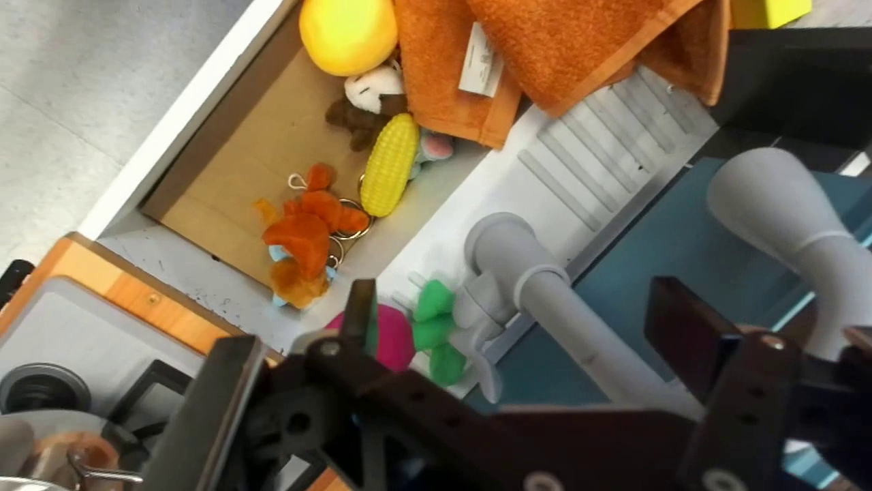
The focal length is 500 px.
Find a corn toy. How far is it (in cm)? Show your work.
Position in the image: (390, 166)
Edge pixels: (368, 157), (411, 172)
Size in pixels = sqrt((411 - 368)**2 + (172 - 157)**2) = 46 px
Actual size ~ 3.4 cm
Distance from the camera = focal length * actual size / size in pixels = 500 * 3.4 / 46 = 37.0 cm
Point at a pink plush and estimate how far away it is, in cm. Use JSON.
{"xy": [396, 338], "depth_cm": 32.1}
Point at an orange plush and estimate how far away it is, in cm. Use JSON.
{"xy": [306, 231], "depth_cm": 35.9}
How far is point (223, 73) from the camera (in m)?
0.287
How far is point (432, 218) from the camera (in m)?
0.334
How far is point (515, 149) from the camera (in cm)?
32.5
